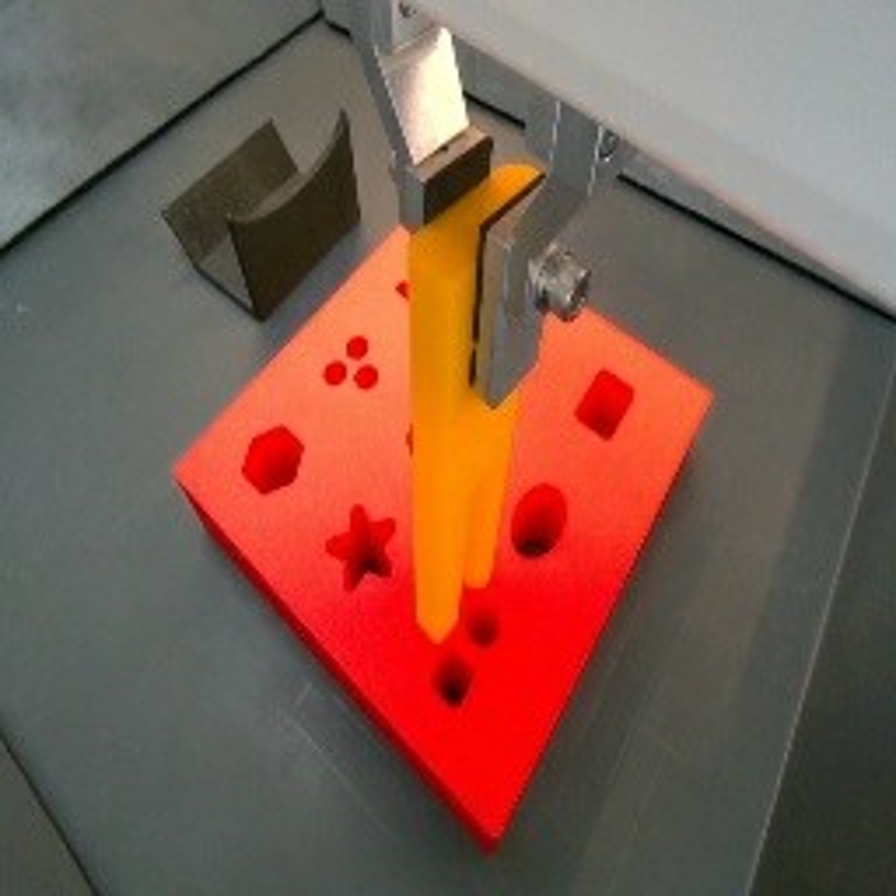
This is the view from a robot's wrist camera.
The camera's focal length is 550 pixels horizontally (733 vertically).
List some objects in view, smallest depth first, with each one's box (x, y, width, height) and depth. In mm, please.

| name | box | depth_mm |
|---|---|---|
| red board with holes | [175, 231, 535, 616] | 310 |
| dark curved metal bracket | [164, 112, 196, 206] | 391 |

